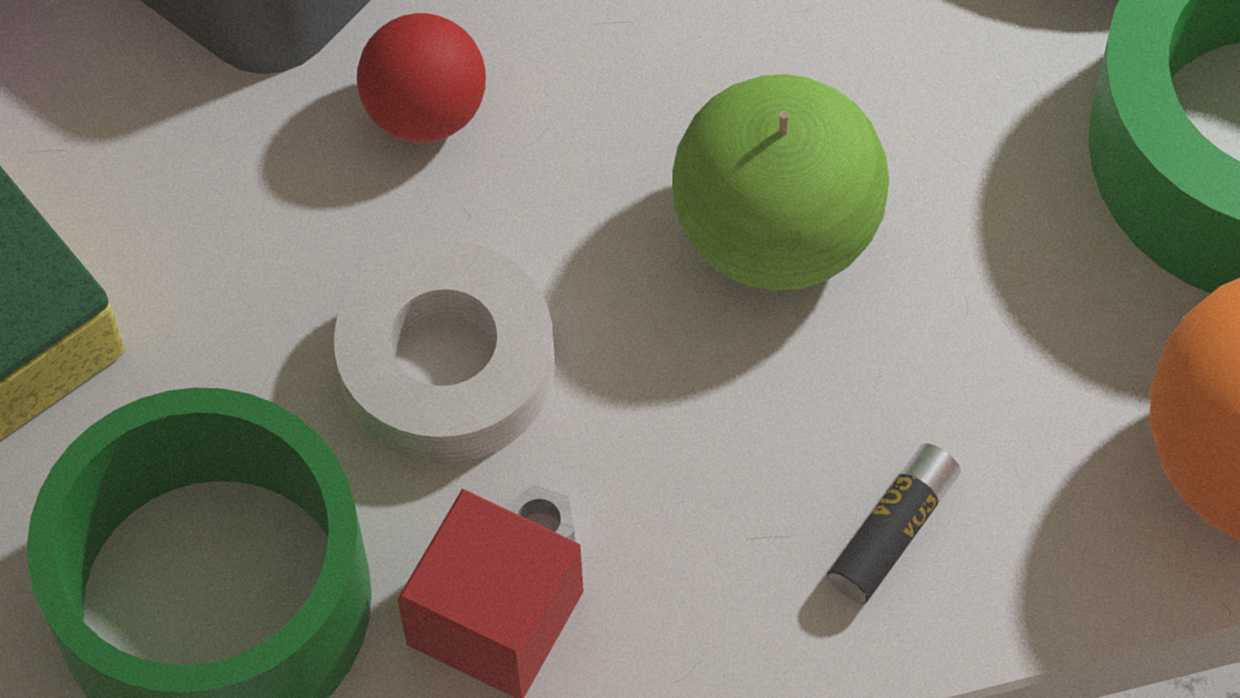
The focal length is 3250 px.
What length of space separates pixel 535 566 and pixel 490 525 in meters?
0.02

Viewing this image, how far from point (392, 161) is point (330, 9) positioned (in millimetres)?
52

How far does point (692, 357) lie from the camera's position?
0.98 metres

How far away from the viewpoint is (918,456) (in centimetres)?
94.9

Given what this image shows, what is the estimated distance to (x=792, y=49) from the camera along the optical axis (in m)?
1.02

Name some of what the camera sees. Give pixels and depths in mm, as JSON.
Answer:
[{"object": "cube", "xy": [492, 593], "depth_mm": 904}, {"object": "battery", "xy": [894, 523], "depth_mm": 937}]

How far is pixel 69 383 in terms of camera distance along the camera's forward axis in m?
0.97

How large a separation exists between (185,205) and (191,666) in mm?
177

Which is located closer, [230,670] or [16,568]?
[230,670]

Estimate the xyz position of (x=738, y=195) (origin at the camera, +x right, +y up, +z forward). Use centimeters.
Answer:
(3.4, 4.5, 94.1)

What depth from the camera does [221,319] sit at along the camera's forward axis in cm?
98.6

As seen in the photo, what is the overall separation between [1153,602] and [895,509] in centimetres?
8.0

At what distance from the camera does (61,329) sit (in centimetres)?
94.3

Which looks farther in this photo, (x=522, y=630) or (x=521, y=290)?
(x=521, y=290)

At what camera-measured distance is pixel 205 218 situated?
1001 millimetres

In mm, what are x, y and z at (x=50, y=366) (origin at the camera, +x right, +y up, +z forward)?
(-167, -5, 954)

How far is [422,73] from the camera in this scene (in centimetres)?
97.9
